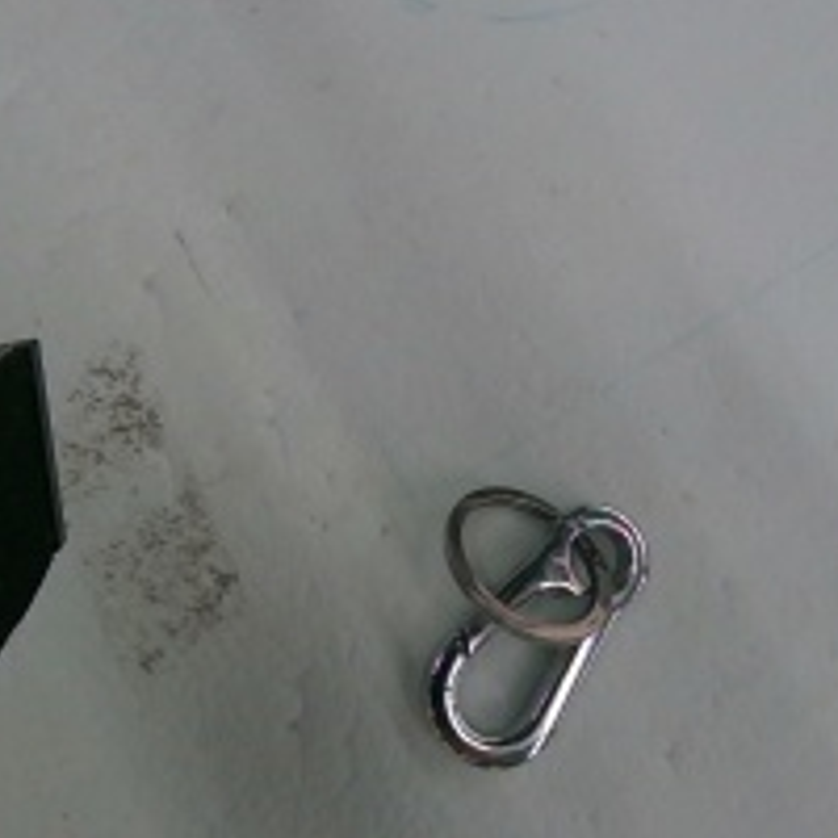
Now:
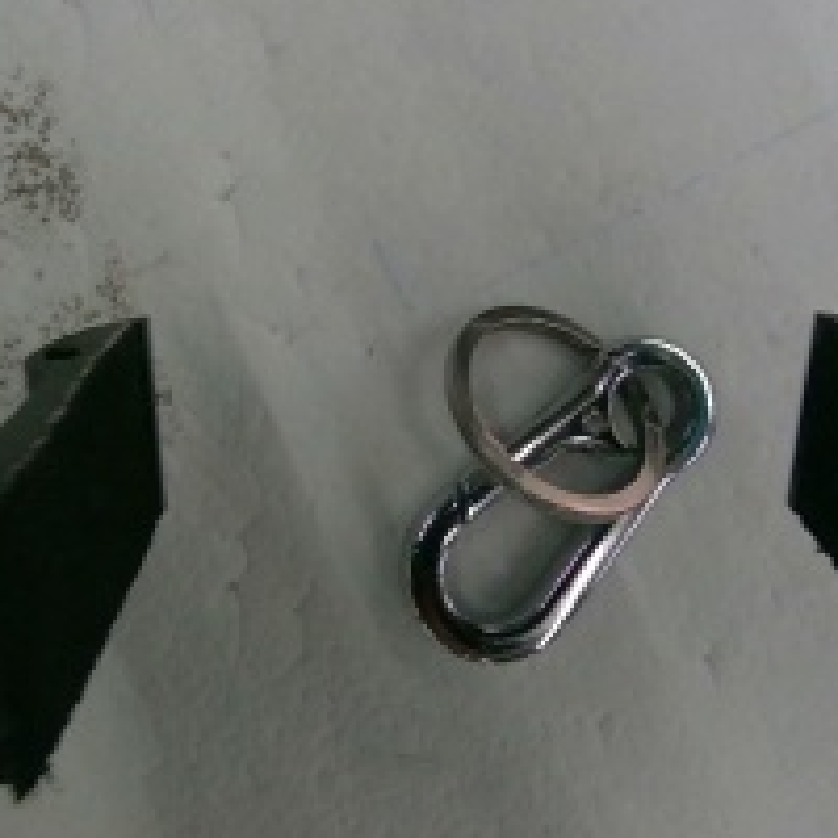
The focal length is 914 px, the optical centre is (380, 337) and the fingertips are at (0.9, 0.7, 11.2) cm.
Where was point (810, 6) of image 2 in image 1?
[683, 250]
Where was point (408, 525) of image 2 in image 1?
[425, 663]
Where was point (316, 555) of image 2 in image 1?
[356, 694]
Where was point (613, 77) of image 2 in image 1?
[546, 313]
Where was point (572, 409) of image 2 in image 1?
[540, 563]
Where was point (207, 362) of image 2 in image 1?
[264, 548]
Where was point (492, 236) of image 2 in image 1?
[469, 437]
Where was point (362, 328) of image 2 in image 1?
[378, 514]
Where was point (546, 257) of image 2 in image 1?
[511, 450]
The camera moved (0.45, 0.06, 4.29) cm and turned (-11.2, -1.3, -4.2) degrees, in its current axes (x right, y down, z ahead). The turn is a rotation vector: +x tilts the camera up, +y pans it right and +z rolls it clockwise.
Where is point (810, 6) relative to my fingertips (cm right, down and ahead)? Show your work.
In image 1: (683, 250)
Lens distortion: small
Corrected for the turn = (683, 250) rotated by (11.2, 1.3, 4.2) degrees = (730, 87)
Disparity in y = 87 − 6 = 81 px
Pixels from centre = 87 − 337 = -250 px
Depth = (focal length × move down − pixels from centre × move ahead) ÷ disparity = (914 × 0.06 − (-250) × 4.29) ÷ 81 = (54.84 − (-1072.5)) ÷ 81 = 1127.34 ÷ 81 = 13.9 cm
Right of the camera = (x − centre x) × depth ÷ focal length = (810 − 380) × 13.9 ÷ 914 = 6.5 cm
Down from the camera = (y − centre y) × depth ÷ focal length = (6 − 337) × 13.9 ÷ 914 = -5.0 cm
Offset = (right, down, depth) − fingertips = (6.5, -5.0, 13.9) − (0.9, 0.7, 11.2) = (5.6, -5.7, 2.7) cm
Would closing now pinch that exact spot? no
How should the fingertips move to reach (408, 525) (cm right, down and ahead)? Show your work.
In image 1: (425, 663)
Lens distortion: small
Corrected for the turn = (425, 663) rotated by (11.2, 1.3, 4.2) degrees = (427, 476)
Disparity in y = 476 − 525 = -49 px
Pixels from centre = 476 − 337 = 139 px
Depth = (focal length × move down − pixels from centre × move ahead) ÷ disparity = (914 × 0.06 − 139 × 4.29) ÷ (-49) = (54.84 − 596.31) ÷ (-49) = -541.47 ÷ (-49) = 11.1 cm
Right of the camera = (x − centre x) × depth ÷ focal length = (408 − 380) × 11.1 ÷ 914 = 0.3 cm
Down from the camera = (y − centre y) × depth ÷ focal length = (525 − 337) × 11.1 ÷ 914 = 2.3 cm
Offset = (right, down, depth) − fingertips = (0.3, 2.3, 11.1) − (0.9, 0.7, 11.2) = (-0.6, 1.6, -0.1) cm
Would closing now pinch that exact spot? maybe
